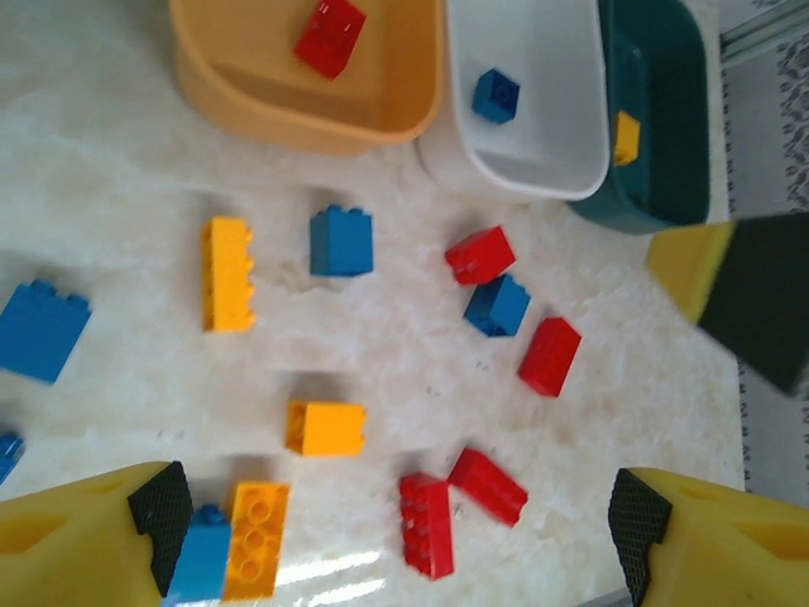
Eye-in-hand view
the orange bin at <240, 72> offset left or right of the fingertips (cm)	left 10.2
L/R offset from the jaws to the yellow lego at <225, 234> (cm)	left 9.7
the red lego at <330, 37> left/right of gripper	left
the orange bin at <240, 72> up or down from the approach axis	up
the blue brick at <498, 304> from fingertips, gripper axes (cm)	right 7.5, then down 9.2, then forward 27.3
